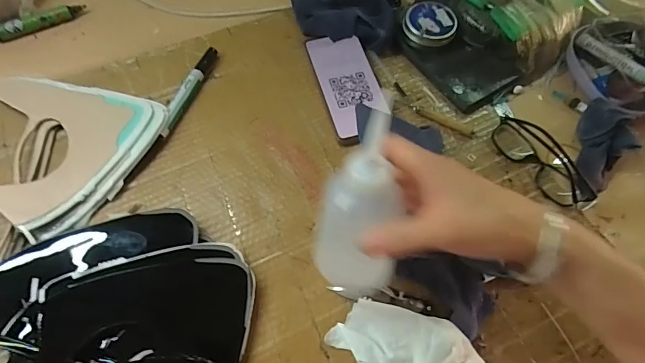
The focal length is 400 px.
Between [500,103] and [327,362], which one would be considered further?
[500,103]

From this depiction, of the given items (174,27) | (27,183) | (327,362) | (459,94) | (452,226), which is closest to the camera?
(452,226)

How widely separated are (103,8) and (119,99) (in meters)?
0.201

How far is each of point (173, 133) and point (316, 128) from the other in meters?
0.171

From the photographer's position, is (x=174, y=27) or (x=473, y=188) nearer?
(x=473, y=188)

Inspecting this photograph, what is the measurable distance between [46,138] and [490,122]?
1.717 ft

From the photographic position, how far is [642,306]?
0.813 ft

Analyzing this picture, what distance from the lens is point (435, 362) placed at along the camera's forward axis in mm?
365

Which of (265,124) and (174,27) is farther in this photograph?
(174,27)

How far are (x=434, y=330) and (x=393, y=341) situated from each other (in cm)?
4.0

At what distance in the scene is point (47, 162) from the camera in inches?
18.02

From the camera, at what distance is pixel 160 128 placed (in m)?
0.468

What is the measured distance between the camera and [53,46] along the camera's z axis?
21.53 inches

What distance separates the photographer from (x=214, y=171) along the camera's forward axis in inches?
18.12

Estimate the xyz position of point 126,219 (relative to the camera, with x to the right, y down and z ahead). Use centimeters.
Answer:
(-20.1, 3.9, 41.3)

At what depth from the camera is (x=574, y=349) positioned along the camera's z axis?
384 millimetres

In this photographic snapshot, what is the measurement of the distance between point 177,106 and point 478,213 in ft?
1.221

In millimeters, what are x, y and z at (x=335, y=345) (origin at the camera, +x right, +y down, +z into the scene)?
(12, 154, 378)

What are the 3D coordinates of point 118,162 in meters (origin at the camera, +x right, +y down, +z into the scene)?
(-0.225, -0.021, 0.445)

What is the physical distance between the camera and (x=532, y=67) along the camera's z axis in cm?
52.3

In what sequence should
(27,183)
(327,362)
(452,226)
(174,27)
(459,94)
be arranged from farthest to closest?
1. (174,27)
2. (459,94)
3. (27,183)
4. (327,362)
5. (452,226)

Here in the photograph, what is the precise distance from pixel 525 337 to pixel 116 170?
45.7cm

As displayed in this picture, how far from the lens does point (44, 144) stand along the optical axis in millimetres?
462
